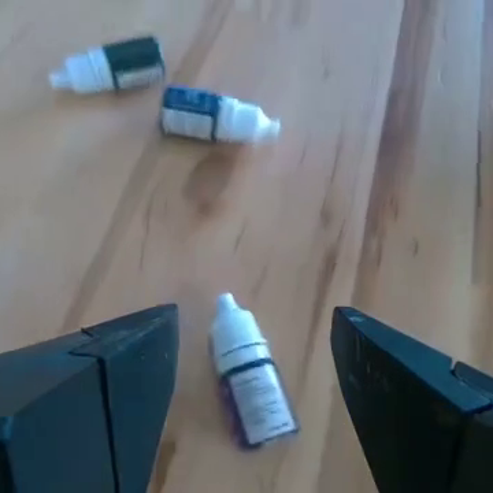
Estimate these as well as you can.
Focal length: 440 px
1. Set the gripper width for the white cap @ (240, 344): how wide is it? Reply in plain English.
The real-world width of the white cap @ (240, 344) is close to 15 mm.
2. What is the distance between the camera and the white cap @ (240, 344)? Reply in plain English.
The photo places the white cap @ (240, 344) at a depth of 135 mm.
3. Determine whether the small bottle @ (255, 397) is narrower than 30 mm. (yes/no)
yes
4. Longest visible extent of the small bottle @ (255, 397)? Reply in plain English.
The overall length of the small bottle @ (255, 397) works out to 45 mm.
